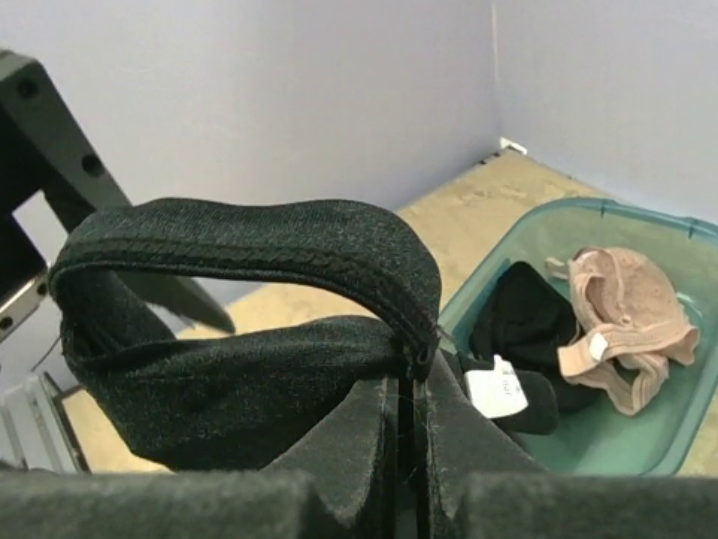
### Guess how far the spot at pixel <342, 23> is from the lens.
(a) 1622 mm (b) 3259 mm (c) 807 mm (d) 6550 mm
c

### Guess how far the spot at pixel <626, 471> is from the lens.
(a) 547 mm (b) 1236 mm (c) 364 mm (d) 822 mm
a

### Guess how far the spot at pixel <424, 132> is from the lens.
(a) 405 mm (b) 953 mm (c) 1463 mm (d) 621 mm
b

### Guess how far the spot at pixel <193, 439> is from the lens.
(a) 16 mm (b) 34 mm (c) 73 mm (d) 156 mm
d

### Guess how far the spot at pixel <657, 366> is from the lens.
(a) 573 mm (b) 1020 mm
a

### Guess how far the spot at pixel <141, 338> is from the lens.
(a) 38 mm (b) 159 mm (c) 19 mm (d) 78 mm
b

